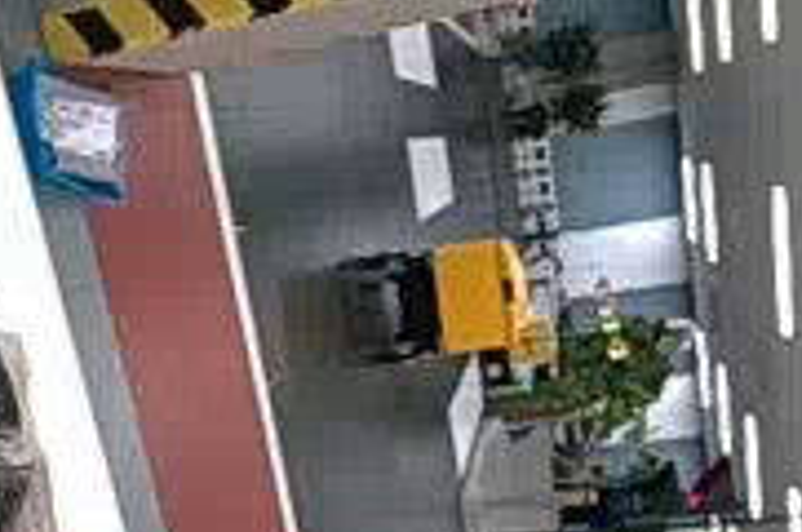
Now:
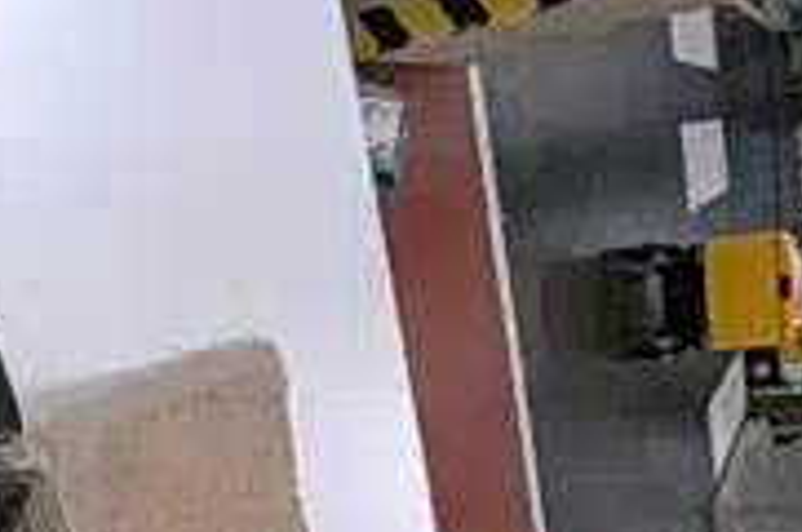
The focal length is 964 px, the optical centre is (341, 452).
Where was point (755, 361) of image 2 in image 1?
[488, 362]
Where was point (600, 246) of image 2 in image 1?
[336, 255]
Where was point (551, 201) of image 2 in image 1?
[285, 212]
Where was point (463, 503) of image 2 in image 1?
[212, 520]
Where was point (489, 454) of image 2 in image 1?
[237, 468]
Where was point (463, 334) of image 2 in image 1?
[201, 348]
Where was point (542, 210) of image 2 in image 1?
[277, 221]
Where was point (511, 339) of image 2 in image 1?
[253, 350]
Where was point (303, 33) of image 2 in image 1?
out of view
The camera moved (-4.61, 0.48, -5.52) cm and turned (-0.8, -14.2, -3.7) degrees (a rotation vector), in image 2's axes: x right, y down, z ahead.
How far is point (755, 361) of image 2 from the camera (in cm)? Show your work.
Match in image 1: (488, 362)
Lens distortion: small
Without the rotation = (488, 362) rotated by (0.8, 14.2, 3.7) degrees = (754, 360)
Shift in x = 754 − 755 = -1 px, too small to triangulate
Depth ≈ 835.0 cm
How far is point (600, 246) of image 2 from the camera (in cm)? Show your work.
Match in image 1: (336, 255)
Lens distortion: small
Without the rotation = (336, 255) rotated by (0.8, 14.2, 3.7) degrees = (594, 242)
Shift in x = 594 − 600 = -6 px, too small to triangulate
Depth ≈ 424.9 cm
